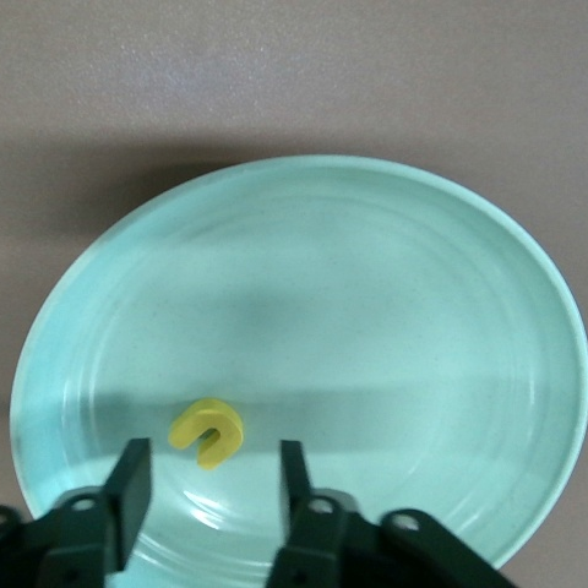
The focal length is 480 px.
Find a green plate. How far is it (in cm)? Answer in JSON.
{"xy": [406, 319], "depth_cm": 17.0}
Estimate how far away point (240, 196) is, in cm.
14.4
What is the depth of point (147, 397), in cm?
17.5
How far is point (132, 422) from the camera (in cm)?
17.8
